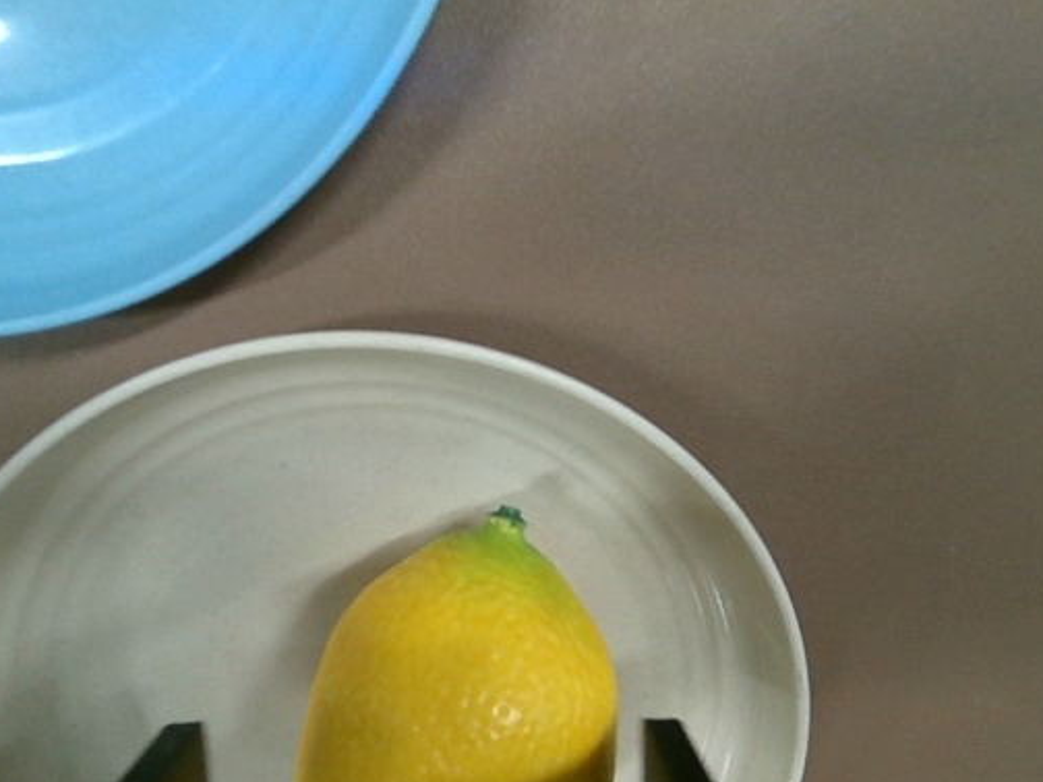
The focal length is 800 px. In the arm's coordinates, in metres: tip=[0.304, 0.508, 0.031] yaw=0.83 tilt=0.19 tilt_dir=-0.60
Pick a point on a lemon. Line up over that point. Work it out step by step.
Lemon: at (458, 729)
Going straight down, the gripper lands at: (426, 737)
Error right in the picture ≈ 0.007 m
Error up in the picture ≈ 0.020 m
Picture right, in the arm's axes = (cos(yaw), sin(yaw)) = (cos(0.83), sin(0.83)) = (0.675, 0.738)
Picture up, in the arm's axes = (-sin(yaw), cos(yaw)) = (-0.738, 0.675)
Move = error right · picture right + error up · picture up = 0.007 · (0.675, 0.738) + 0.020 · (-0.738, 0.675) = (-0.010, 0.019) m
New position = tip + move = (0.304, 0.508) + (-0.010, 0.019) = (0.294, 0.527) m
Distance to move = √((-0.010)² + 0.019²) = 0.021 m
Lined up already (within 0.02 m)? 0.021 ≥ 0.02, so no
